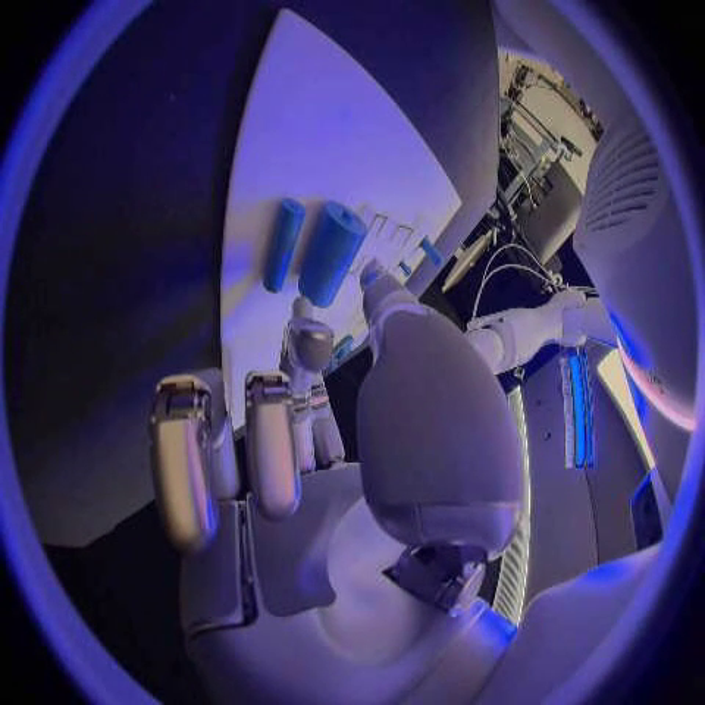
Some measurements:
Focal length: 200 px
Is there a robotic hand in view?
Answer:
Yes, a robotic hand is in view.
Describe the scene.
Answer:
A robotic hand with smooth, pale segments reaches toward a white surface holding blue cylinders and other small items. Cables and equipment are visible in the background at the right. The view is circular and has a blue-purple tint.
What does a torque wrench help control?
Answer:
How tightly a fastener is turned
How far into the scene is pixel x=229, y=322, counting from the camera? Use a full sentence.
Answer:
Along the camera's viewing axis, pixel x=229, y=322 is 13.1 cm out.
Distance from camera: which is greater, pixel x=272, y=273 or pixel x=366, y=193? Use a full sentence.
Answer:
When pixel x=272, y=273 and pixel x=366, y=193 are compared by camera distance, the farther is pixel x=366, y=193.
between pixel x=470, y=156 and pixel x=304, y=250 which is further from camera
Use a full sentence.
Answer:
Between pixel x=470, y=156 and pixel x=304, y=250, the one lying at greater depth is pixel x=470, y=156.
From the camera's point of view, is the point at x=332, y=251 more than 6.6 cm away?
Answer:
Yes
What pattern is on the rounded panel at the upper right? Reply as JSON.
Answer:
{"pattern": "parallel slots"}
